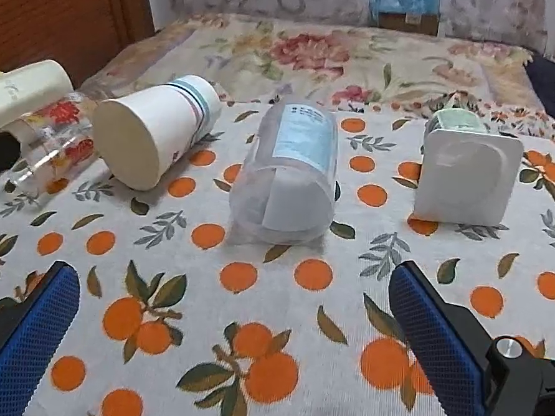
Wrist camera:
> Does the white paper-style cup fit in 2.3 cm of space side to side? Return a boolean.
False
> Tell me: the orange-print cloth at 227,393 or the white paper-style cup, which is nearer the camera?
orange-print cloth
